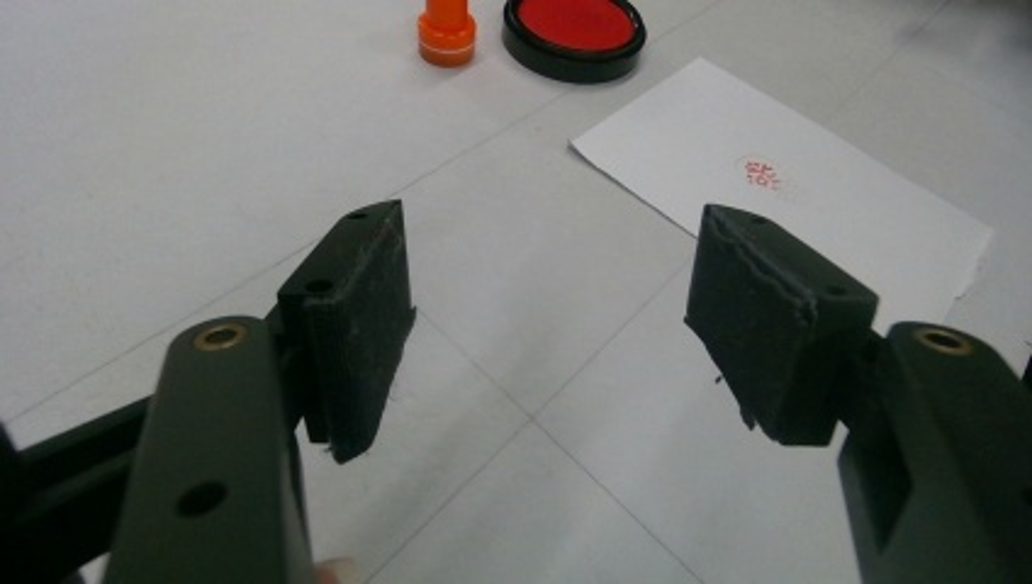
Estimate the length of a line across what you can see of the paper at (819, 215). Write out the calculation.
True size ~ 14.5 cm
Edge pixels: (629, 107), (959, 295)
Size in the image = sqrt((959 - 629)**2 + (295 - 107)**2) = 380 px
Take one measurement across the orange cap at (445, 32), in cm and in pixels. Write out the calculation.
True size ~ 2.3 cm
Edge pixels: (419, 32), (473, 32)
Size in the image = 473 - 419 = 54 px
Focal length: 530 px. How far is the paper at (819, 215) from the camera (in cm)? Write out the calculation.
Depth = focal length * true size / size in the image = 530 * 14.5 / 380 = 20.2 cm
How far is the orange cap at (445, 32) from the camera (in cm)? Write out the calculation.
Depth = focal length * true size / size in the image = 530 * 2.3 / 54 = 22.6 cm
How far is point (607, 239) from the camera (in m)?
0.186
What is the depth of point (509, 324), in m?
0.161
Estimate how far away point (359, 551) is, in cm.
12.2
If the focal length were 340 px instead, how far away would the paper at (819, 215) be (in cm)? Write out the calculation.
Depth = focal length * true size / size in the image = 340 * 14.5 / 380 = 13.0 cm
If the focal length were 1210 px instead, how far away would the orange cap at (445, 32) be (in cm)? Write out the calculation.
Depth = focal length * true size / size in the image = 1210 * 2.3 / 54 = 51.5 cm
